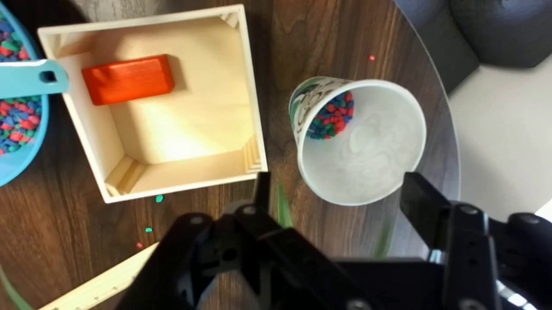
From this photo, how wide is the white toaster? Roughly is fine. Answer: There isn't a white toaster in this view.
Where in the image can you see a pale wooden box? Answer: (180, 125)
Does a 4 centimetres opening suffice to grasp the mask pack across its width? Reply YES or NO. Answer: I don't see any mask pack in this image.
